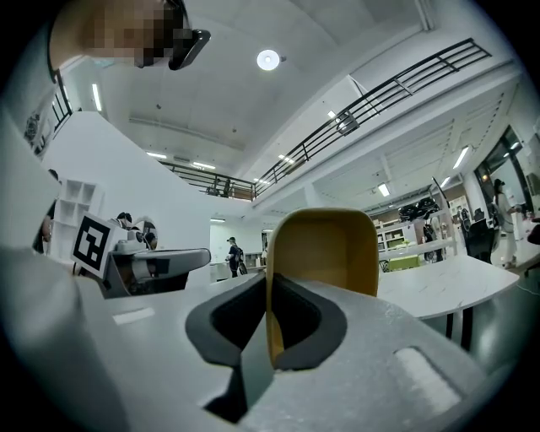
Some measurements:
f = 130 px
What is the direct line distance between point 159,164 and point 288,119, in feet? Tell me briefly. -> ~11.2 feet
From the camera, how far is point 159,164, in feet? Tell me briefly. -> That's 5.5 feet.
depth of point 381,214
[feet] Tell me briefly. -> I'd say 15.4 feet.
Out of point 315,109 and point 186,216, which one is the farther away? Tell me briefly. -> I think point 315,109.
What's the camera depth reading for point 288,119, in feet? Tell me briefly. -> 10.6 feet from the camera.
Guess how far point 234,112 is from the lens. [feet] Tell me briefly. -> The camera is 12.4 feet from point 234,112.
